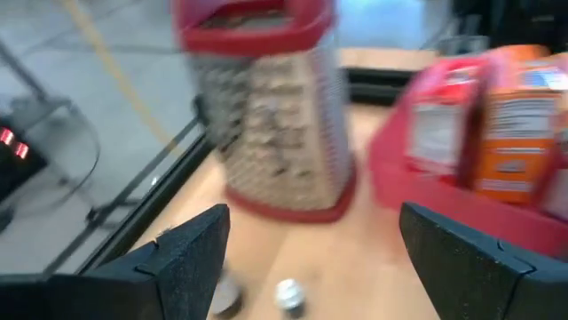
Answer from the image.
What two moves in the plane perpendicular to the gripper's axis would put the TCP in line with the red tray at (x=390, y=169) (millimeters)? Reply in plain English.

Aligning the claw with the red tray at (x=390, y=169) in gripper coordinates takes 82 mm right and 37 mm down.

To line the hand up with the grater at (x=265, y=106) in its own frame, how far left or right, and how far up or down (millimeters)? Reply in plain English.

The sideways and vertical offset from the gripper's axis to the grater at (x=265, y=106) is 27 mm left and 20 mm up.

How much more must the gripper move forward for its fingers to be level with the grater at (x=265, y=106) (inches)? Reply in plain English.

Along the gripper's pointing direction, the grater at (x=265, y=106) lies ahead of the fingertips by 5.0 in.

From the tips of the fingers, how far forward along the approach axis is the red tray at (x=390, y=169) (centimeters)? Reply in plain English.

The along-axis distance from the fingertips to the red tray at (x=390, y=169) works out to 14.2 cm.

